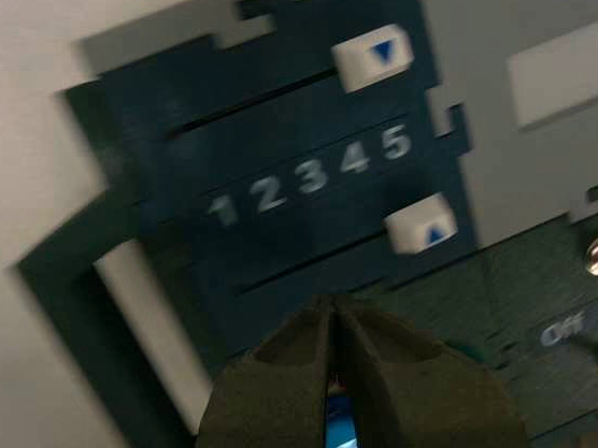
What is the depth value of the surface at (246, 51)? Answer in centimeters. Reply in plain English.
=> Relative to the camera, the surface at (246, 51) sits at a depth of 13 cm.
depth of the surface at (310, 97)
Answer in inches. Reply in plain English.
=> Looking through the camera, the surface at (310, 97) is about 6 in away.
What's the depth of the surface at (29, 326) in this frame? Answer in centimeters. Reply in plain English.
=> In camera coordinates, the surface at (29, 326) has a depth of 23 cm.
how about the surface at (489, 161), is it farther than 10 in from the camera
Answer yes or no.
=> No
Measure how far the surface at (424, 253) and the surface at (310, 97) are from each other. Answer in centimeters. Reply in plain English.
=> The real-world distance between the surface at (424, 253) and the surface at (310, 97) is approximately 7 cm.
